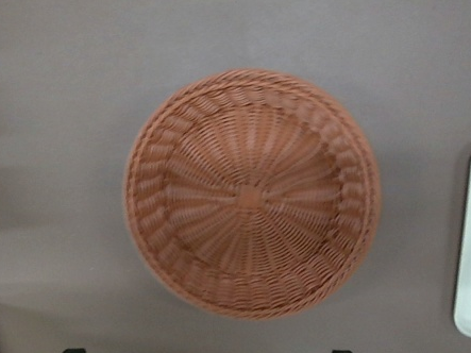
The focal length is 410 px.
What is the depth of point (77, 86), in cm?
50.1
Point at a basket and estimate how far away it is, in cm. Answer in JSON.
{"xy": [251, 192], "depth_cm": 50.9}
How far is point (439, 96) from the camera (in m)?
0.474
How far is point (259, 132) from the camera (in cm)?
48.8
